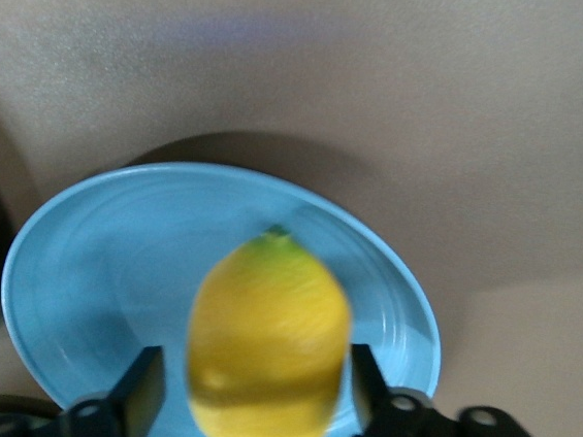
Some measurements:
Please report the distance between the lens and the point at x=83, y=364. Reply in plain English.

The camera is 21.8 centimeters from the point at x=83, y=364.

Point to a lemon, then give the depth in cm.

x=269, y=342, 13.7 centimeters

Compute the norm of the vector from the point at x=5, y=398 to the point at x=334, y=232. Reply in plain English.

It's about 26.6 centimeters.

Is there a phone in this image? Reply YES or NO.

NO

